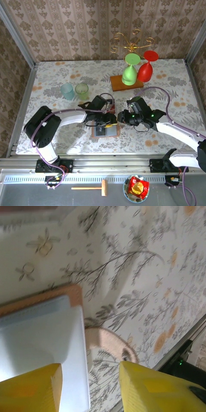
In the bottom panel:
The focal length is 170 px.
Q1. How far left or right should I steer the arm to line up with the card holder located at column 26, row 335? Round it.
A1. Looks like 3 centimetres to the left.

